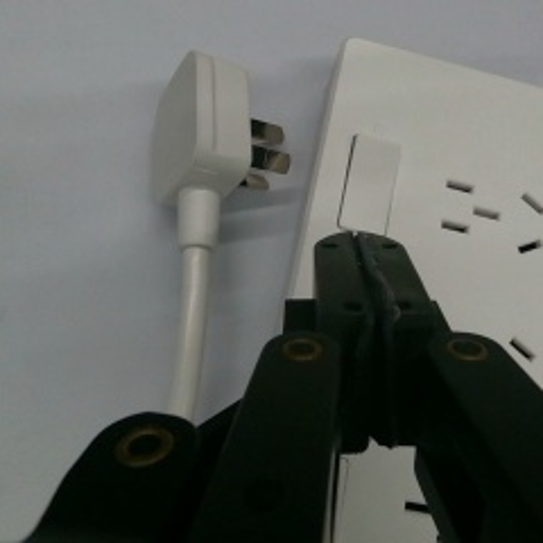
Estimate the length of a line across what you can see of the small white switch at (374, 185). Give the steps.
Real span ≈ 1.3 cm
Edges: (348, 180), (392, 189)
Span in pixels = √((392 − 348)² + (189 − 180)²) = 45 px
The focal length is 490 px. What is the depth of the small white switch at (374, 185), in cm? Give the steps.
Distance = focal length × real span / span in pixels = 490 × 1.3 / 45 = 14.2 cm
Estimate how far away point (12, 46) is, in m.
0.16
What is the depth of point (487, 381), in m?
0.07
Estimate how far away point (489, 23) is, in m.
0.19
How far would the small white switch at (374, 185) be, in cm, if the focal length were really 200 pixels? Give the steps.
Distance = focal length × real span / span in pixels = 200 × 1.3 / 45 = 5.8 cm
